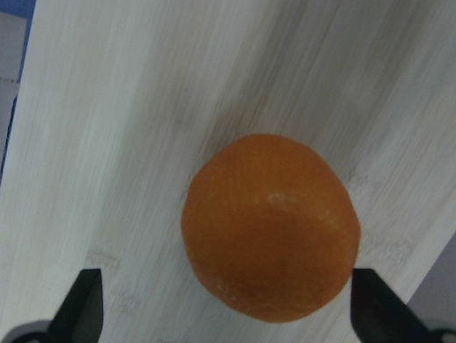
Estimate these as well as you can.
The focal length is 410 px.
The orange has a depth from the camera of 14.3 centimeters.
For the orange, the width is 6.8 centimeters.
